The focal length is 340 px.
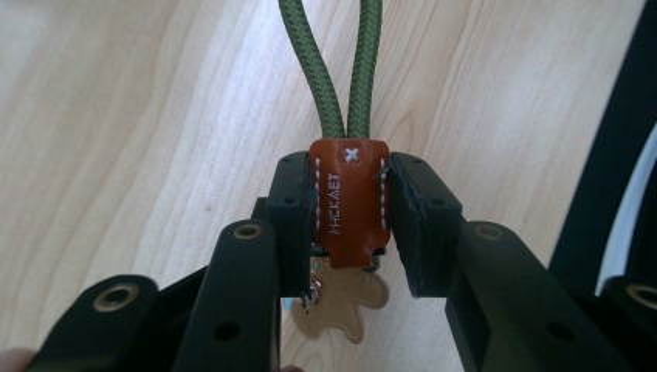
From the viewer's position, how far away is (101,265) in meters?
0.160

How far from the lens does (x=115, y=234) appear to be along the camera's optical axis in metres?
0.161

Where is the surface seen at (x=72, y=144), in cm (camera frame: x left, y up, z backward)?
(12.4, 2.0, -16.1)

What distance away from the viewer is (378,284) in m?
0.168

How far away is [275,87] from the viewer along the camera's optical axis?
16.8cm

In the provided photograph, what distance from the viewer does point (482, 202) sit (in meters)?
0.174

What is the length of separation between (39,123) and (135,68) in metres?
0.052

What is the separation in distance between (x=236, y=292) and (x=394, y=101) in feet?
0.452

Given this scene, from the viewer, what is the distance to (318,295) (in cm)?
16.6

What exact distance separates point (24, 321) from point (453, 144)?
22.5 centimetres

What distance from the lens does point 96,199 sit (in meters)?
0.161

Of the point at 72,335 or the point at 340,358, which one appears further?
the point at 340,358

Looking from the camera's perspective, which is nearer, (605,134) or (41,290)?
(41,290)

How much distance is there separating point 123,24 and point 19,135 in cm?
7.3

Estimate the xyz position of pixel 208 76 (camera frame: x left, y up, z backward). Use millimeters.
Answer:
(59, 54, -166)

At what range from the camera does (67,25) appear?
0.162 m

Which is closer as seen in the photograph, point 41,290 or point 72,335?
point 72,335

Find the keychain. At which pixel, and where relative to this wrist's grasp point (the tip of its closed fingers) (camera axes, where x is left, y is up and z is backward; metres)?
[349, 202], offset (-0.002, -0.010, 0.004)
